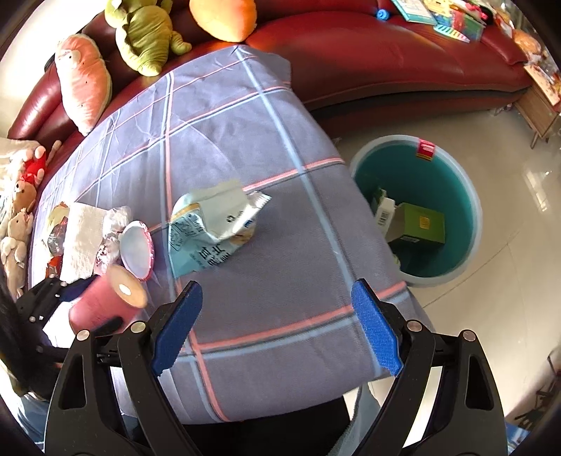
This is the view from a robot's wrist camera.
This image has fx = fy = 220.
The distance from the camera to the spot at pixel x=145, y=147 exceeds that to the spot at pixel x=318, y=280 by 4.5 in.
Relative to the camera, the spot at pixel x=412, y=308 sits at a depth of 6.5 in.
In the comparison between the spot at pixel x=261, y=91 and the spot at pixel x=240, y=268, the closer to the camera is the spot at pixel x=240, y=268.
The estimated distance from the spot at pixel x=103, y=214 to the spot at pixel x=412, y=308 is 14.8 in.
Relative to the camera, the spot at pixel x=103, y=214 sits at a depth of 8.7 in.
